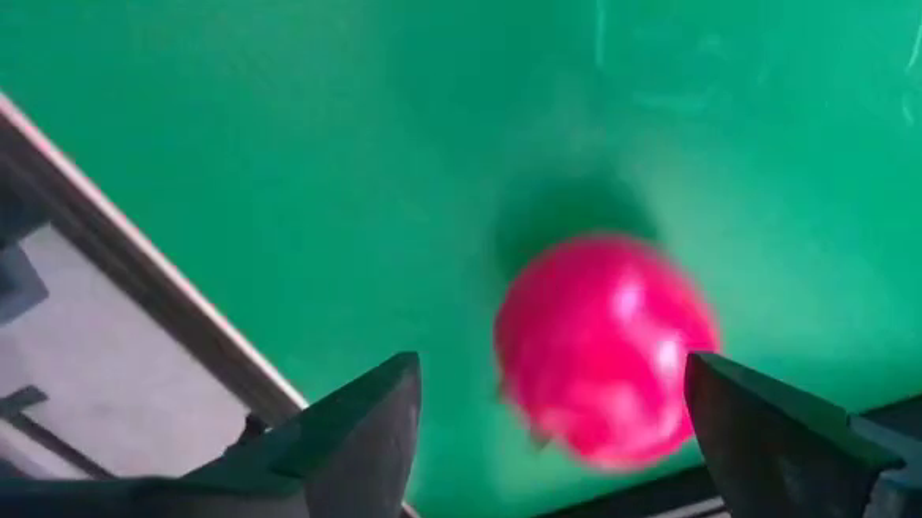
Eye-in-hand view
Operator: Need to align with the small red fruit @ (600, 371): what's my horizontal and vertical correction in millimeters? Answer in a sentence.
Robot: Before approaching the small red fruit @ (600, 371), the arm must first move 13 millimeters to the right and 18 millimeters down.
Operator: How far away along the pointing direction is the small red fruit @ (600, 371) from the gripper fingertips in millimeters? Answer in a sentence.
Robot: Depth-wise, along the approach, the small red fruit @ (600, 371) lies in front of the fingers by 30 millimeters.
